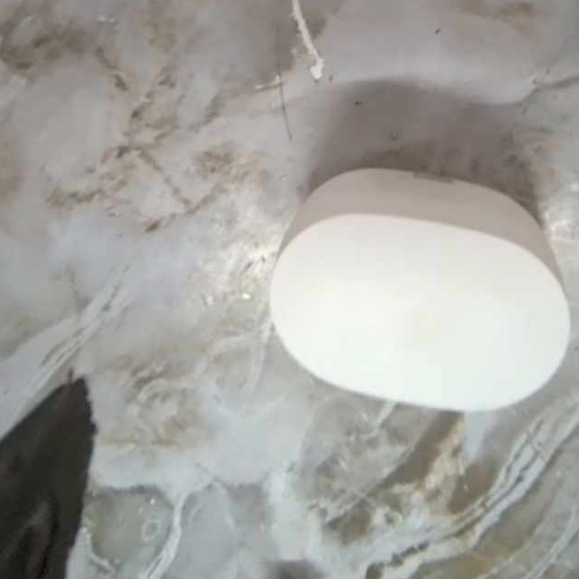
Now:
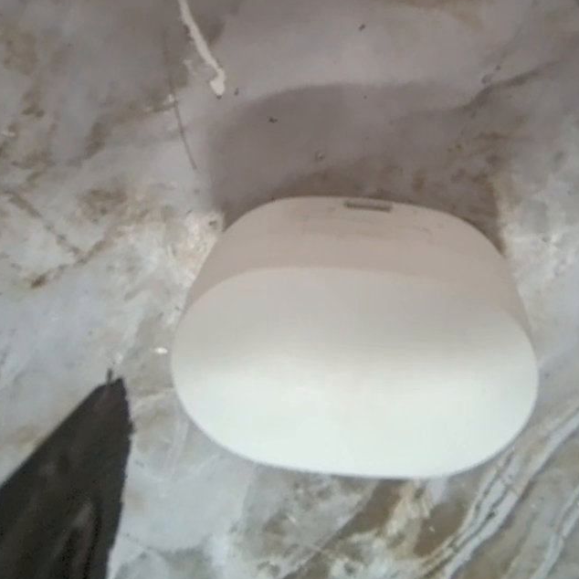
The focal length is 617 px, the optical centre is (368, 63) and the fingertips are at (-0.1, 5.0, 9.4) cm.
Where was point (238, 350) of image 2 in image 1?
[322, 283]
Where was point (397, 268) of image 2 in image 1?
[459, 223]
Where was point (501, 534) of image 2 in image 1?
[528, 499]
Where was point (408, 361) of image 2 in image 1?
[465, 303]
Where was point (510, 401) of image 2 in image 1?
[548, 348]
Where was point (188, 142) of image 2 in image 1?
[288, 117]
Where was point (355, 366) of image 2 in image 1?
[421, 304]
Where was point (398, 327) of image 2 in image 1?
[456, 276]
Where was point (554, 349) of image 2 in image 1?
out of view
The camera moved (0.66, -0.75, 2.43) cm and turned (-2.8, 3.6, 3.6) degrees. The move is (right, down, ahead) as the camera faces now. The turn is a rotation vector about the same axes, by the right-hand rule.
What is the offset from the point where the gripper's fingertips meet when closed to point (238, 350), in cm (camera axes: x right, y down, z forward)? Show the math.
Match in image 1: (322, 283)
Lens distortion: small
Corrected for the turn = (322, 283) rotated by (2.8, -3.6, -3.6) degrees = (297, 254)
Parallax in y = 254 − 350 = -96 px
Pixels from centre = 254 − 63 = 191 px
Depth = (focal length × move down − pixels from centre × move ahead) ÷ parallax = (617 × (-0.75) − 191 × 2.43) ÷ (-96) = (-462.75 − 464.13) ÷ (-96) = -926.88 ÷ (-96) = 9.7 cm
Right of the camera ≈ -2.0 cm
Down from the camera ≈ 4.2 cm
Offset = (right, down, depth) − fingertips = (-2.0, 4.2, 9.7) − (-0.1, 5.0, 9.4) = (-1.9, -0.8, 0.3) cm
Between the fingers? maybe
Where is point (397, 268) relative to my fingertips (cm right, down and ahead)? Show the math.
Match in image 1: (459, 223)
Lens distortion: small
Corrected for the turn = (459, 223) rotated by (2.8, -3.6, -3.6) degrees = (428, 185)
Parallax in y = 185 − 268 = -83 px
Pixels from centre = 185 − 63 = 122 px
Depth = (focal length × move down − pixels from centre × move ahead) ÷ parallax = (617 × (-0.75) − 122 × 2.43) ÷ (-83) = (-462.75 − 296.46) ÷ (-83) = -759.21 ÷ (-83) = 9.1 cm
Right of the camera ≈ 0.4 cm
Down from the camera ≈ 2.8 cm
Offset = (right, down, depth) − fingertips = (0.4, 2.8, 9.1) − (-0.1, 5.0, 9.4) = (0.5, -2.2, -0.3) cm
Between the fingers? no
